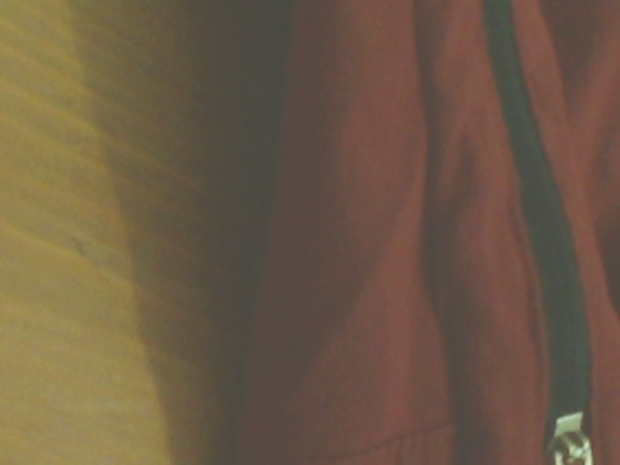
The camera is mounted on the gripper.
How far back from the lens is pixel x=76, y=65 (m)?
0.17 metres
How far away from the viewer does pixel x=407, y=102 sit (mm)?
168 millimetres
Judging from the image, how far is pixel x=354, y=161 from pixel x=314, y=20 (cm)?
2 centimetres
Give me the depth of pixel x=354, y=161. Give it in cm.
16 centimetres
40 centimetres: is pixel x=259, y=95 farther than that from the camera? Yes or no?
no
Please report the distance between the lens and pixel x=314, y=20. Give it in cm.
17 centimetres
